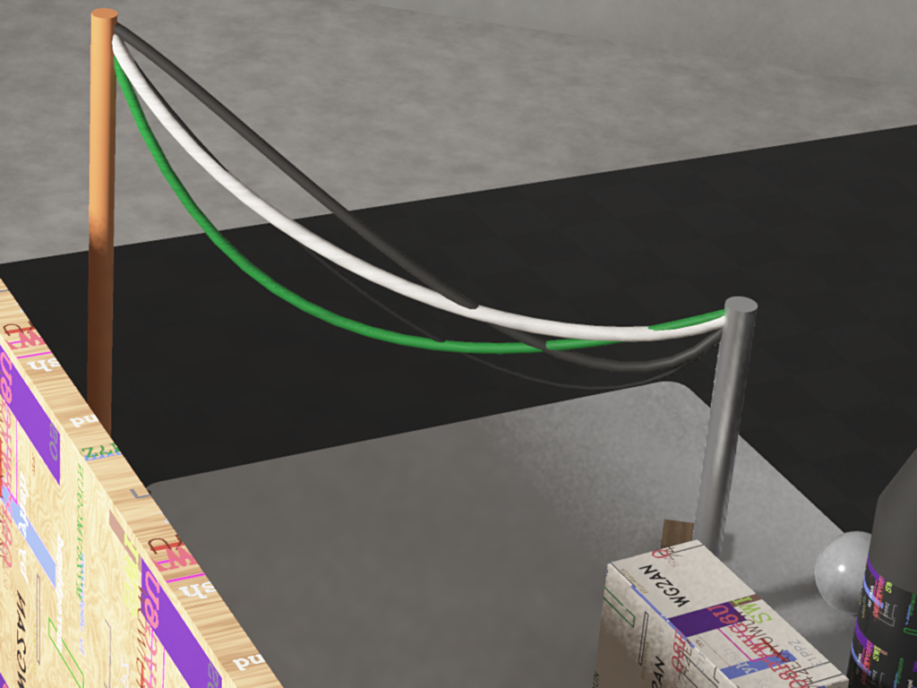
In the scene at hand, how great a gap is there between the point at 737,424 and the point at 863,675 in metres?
0.189

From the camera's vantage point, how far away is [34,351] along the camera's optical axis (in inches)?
59.97

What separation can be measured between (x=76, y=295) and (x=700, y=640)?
0.729m

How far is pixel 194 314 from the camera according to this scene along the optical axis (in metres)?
2.198

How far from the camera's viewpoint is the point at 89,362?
6.047ft

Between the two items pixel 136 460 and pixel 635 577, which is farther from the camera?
pixel 136 460

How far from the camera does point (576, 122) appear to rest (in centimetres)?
455.5

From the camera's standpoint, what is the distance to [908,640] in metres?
1.673

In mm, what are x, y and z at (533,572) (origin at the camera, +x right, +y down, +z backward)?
(52, 158, -1913)

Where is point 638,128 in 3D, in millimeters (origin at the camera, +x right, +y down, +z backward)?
(297, -354, -4553)

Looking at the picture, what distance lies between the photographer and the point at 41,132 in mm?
4370

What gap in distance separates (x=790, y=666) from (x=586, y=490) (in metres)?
0.368

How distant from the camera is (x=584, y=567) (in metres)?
1.923

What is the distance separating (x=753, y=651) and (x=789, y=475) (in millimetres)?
392

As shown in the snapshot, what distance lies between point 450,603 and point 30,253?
88.71 inches

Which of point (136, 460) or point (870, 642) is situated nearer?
point (870, 642)

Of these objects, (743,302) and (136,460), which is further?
(136,460)

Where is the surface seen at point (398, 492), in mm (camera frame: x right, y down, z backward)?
(-43, 107, -1989)

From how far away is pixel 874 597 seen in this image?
1680 millimetres

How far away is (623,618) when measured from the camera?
174.8cm

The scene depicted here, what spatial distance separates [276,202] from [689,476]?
2.250 metres
